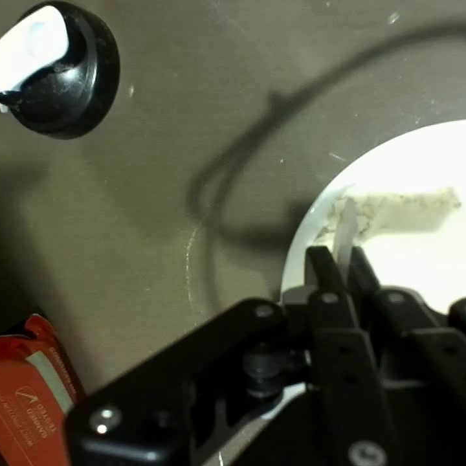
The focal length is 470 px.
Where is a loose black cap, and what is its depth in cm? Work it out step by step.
Location: (65, 84)
Edge pixels: (3, 112), (111, 32)
Size in the image = sqrt((111 - 3)**2 + (112 - 32)**2) = 134 px
Actual size ~ 9.7 cm
Distance from the camera = focal length * actual size / size in the image = 470 * 9.7 / 134 = 34.0 cm
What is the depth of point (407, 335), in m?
0.11
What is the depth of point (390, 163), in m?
0.20
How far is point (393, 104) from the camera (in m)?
0.27
